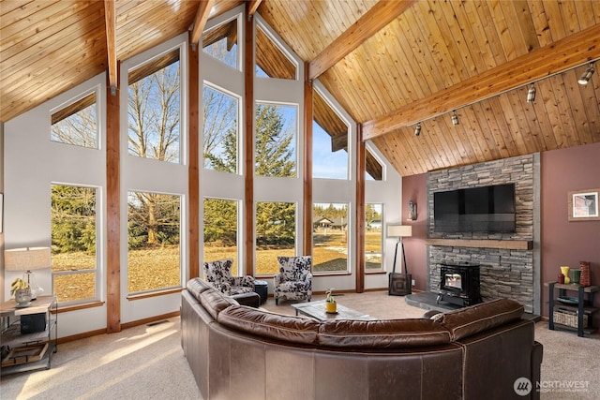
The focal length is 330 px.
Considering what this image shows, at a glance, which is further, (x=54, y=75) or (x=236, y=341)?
(x=54, y=75)

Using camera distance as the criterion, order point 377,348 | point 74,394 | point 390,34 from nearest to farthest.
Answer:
point 377,348 < point 74,394 < point 390,34

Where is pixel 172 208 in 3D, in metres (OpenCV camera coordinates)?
(-2.18, 0.14, 5.70)

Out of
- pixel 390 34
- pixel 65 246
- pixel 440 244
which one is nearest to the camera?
pixel 65 246

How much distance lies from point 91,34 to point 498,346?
4.73 metres

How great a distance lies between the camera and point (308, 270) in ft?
21.7

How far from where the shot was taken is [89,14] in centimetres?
321

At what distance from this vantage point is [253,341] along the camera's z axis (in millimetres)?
2191

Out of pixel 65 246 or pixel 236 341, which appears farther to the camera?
pixel 65 246

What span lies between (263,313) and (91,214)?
12.0 feet

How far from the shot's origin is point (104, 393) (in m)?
3.05

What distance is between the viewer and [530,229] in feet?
18.9

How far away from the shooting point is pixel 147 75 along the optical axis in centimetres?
548

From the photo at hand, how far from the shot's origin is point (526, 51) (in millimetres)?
4371

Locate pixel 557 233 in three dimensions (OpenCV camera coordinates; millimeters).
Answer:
(4154, 545, 5359)

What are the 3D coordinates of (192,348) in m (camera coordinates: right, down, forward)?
(-1.04, 1.43, 3.21)

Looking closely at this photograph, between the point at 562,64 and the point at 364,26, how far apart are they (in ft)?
9.12

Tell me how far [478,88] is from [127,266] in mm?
5931

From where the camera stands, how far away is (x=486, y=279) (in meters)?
6.36

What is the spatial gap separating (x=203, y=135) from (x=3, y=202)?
10.3 ft

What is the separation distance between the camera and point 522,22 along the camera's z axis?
4160 mm

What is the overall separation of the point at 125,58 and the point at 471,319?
550 cm

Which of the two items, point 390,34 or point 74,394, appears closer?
point 74,394
